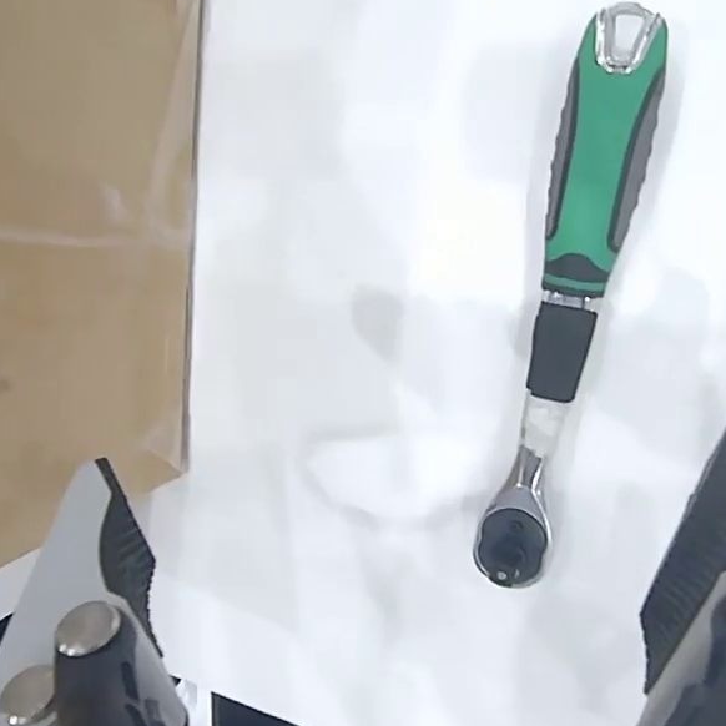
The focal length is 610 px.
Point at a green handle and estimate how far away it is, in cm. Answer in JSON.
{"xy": [614, 85], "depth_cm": 18.1}
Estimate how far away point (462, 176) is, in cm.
22.8
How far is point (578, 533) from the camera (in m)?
0.248
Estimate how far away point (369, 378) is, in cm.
26.4
